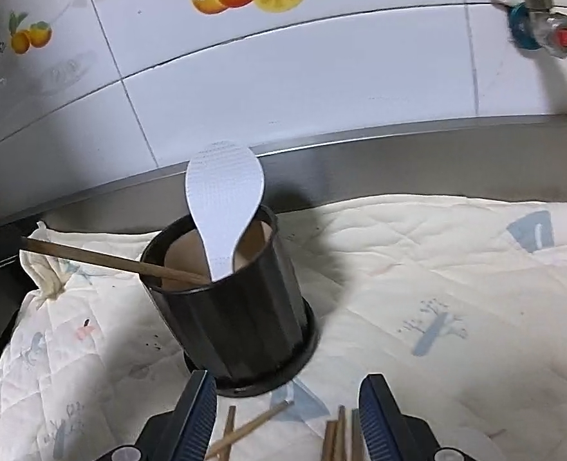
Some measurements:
The surface at <437, 394> appears at a camera distance of 24.0 centimetres.
The z-distance from the camera to the quilted cloth at pixel <508, 346> is 25.1 centimetres.
The surface at <185, 342> sits 26.5 centimetres from the camera.
Between the surface at <127, 10> and the surface at <67, 82>, the one closer to the camera is the surface at <127, 10>.
